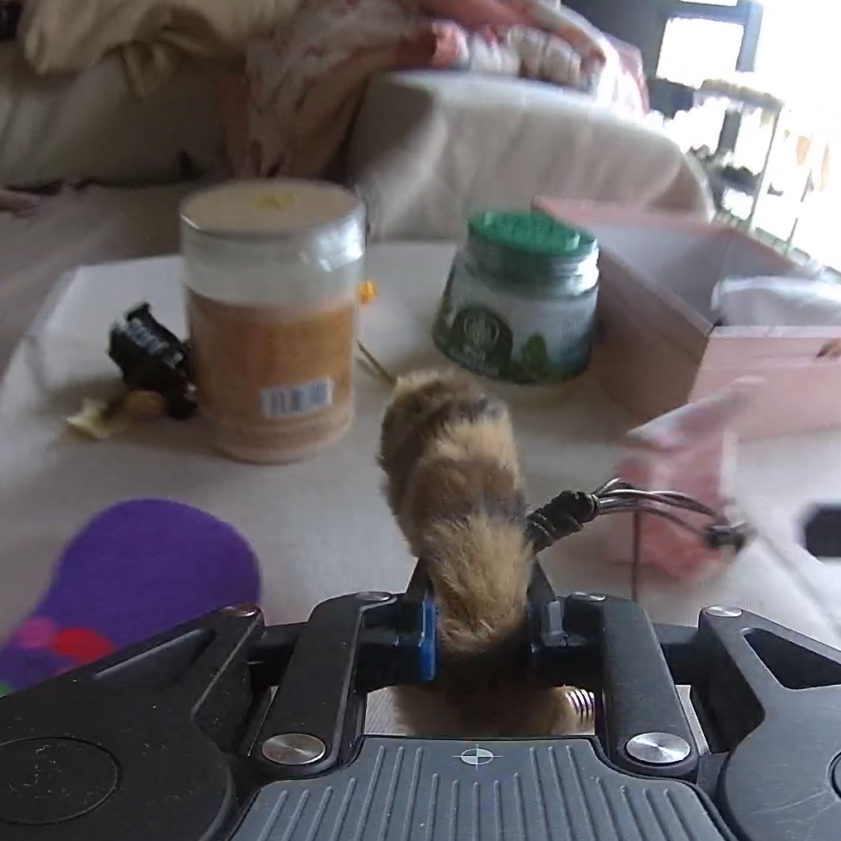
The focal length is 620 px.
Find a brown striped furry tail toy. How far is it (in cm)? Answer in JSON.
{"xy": [453, 478], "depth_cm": 12.4}
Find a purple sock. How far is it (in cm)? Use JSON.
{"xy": [143, 577], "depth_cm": 15.4}
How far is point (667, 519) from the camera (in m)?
0.22
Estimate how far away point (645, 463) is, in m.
0.22
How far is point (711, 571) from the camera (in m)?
0.23
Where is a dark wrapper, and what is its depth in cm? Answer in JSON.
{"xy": [151, 358], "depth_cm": 26.5}
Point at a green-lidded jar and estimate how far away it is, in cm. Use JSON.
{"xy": [523, 296], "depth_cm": 28.1}
